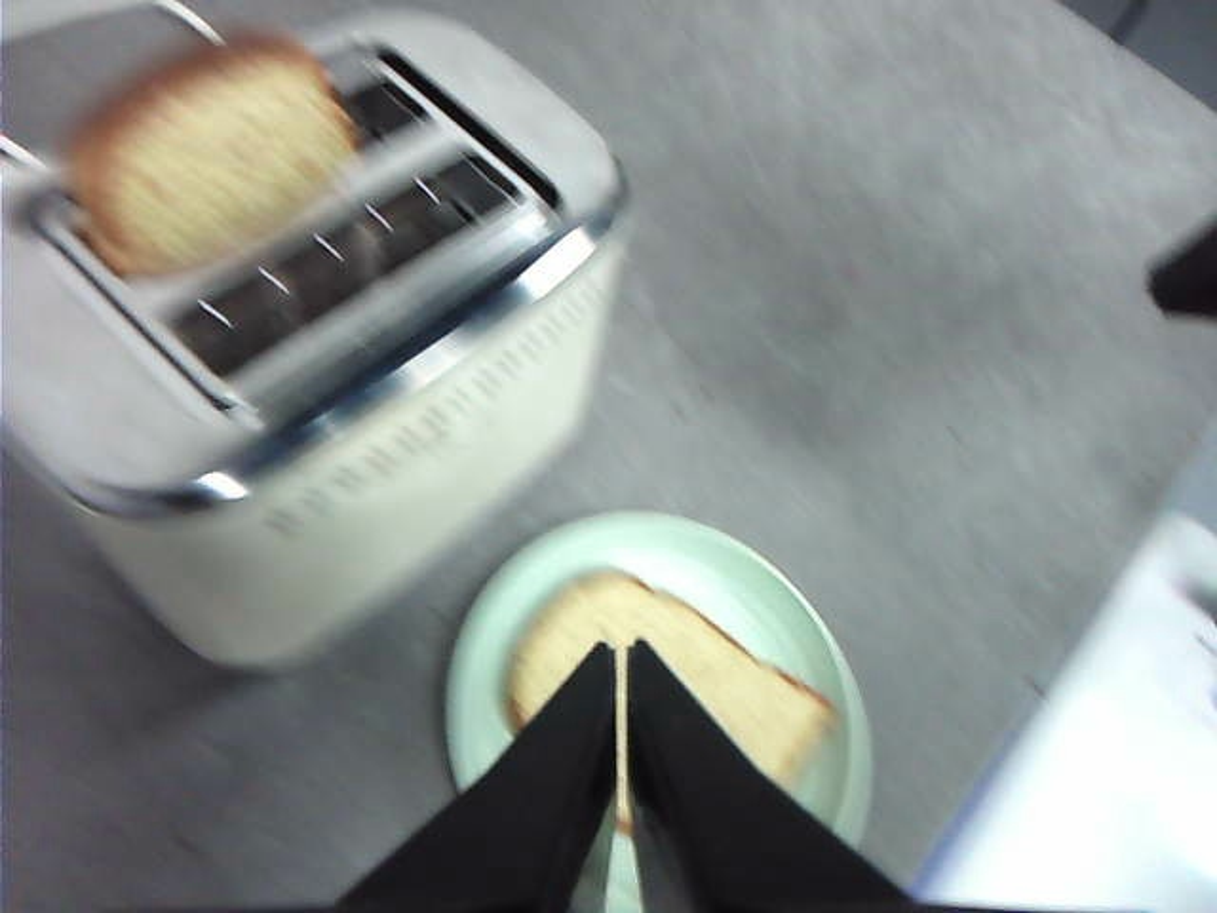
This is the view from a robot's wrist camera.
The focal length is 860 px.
Of the left or right border of the picture, which does the toaster sit nearer to? -> left
Scanning the photo from its left edge to its right, does the centre come after or before the toaster? -> after
